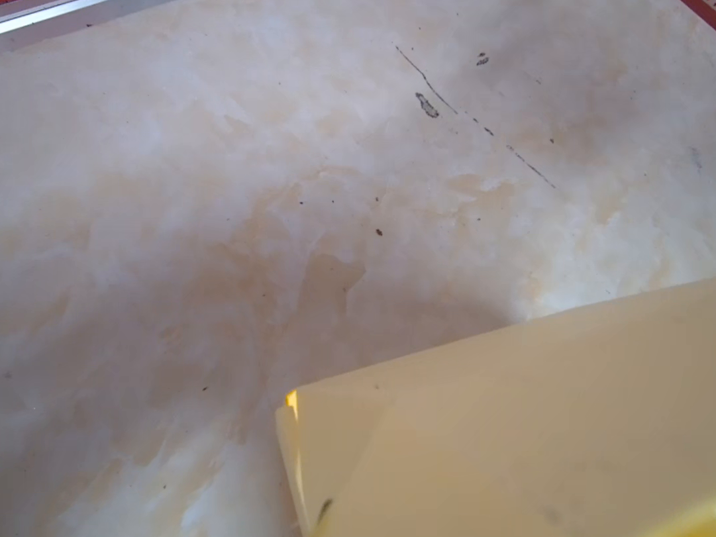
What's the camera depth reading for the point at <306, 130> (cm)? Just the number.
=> 27.0
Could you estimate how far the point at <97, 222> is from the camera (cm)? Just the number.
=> 21.4
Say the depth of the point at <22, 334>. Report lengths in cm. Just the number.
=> 18.6
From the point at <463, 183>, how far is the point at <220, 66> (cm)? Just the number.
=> 16.4
